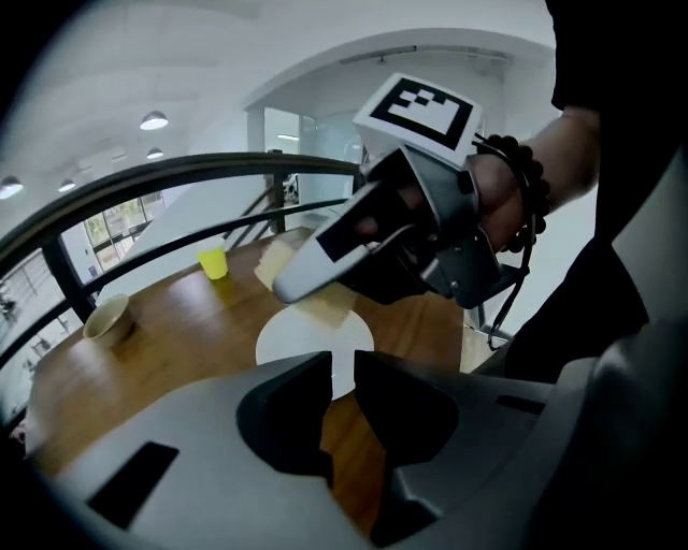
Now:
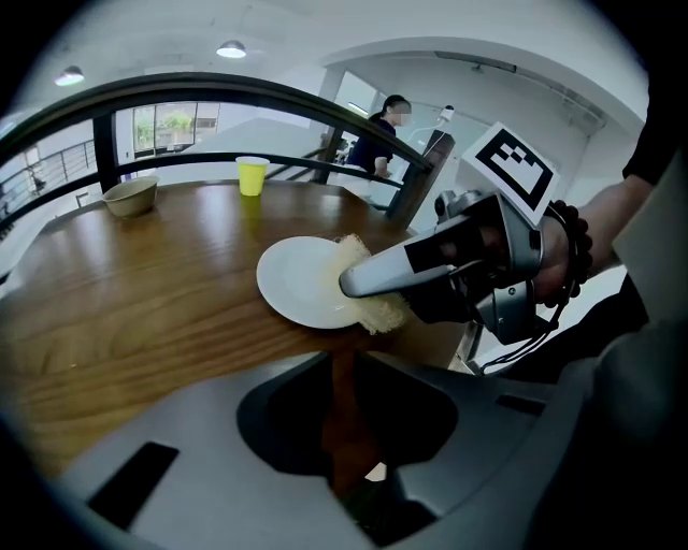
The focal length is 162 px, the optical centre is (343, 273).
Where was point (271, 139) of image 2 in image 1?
[218, 196]
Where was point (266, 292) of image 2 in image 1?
hidden
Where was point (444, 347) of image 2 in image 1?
[447, 353]
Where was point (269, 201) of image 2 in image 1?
[239, 276]
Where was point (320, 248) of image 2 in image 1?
hidden
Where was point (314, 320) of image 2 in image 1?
hidden
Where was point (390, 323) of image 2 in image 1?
hidden
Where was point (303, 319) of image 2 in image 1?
hidden
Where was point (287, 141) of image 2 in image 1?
[234, 193]
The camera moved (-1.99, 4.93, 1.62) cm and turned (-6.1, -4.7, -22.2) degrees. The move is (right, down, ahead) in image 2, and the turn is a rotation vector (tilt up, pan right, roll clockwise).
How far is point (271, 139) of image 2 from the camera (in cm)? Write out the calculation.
Match in image 1: (218, 196)
Lens distortion: too large to triangulate
Estimated depth ≈ 151.4 cm
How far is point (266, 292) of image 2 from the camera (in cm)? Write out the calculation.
Match in image 1: hidden, so can't triangulate
Estimated depth ≈ 15.8 cm
